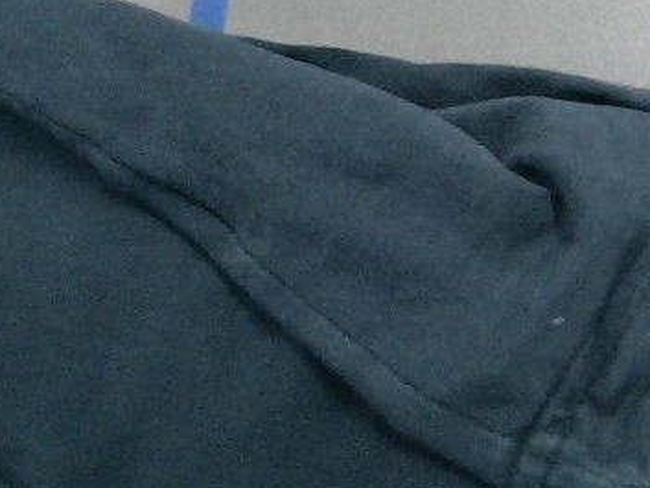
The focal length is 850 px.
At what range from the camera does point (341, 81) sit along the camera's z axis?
18.3 centimetres

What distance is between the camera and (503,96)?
0.611 feet

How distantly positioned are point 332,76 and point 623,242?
0.071 m

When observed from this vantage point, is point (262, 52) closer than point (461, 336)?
No

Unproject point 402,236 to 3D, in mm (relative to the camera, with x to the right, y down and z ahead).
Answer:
(16, -1, 173)

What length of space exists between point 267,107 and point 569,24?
74mm

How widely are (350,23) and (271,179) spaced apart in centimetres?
5.2

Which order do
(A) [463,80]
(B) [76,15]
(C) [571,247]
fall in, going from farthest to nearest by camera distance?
1. (B) [76,15]
2. (A) [463,80]
3. (C) [571,247]

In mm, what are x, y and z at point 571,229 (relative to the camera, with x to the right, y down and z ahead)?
(46, -3, 157)

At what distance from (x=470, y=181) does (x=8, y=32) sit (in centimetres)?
12.5

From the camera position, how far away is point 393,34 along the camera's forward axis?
0.684 ft

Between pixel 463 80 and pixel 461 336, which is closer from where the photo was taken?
pixel 461 336

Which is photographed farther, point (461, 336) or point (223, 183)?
point (223, 183)

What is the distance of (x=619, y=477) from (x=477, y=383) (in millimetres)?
31

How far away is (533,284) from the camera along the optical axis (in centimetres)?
16.1

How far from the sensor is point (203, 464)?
182mm

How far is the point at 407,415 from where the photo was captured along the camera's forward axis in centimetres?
16.9

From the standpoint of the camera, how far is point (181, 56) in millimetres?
200

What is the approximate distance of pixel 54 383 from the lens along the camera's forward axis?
0.644 feet

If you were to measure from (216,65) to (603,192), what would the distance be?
9.1 cm

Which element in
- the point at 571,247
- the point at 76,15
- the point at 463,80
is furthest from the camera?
the point at 76,15

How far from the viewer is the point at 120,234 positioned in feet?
0.666

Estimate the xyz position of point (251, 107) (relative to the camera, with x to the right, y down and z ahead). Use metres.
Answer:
(-0.016, -0.030, 0.190)
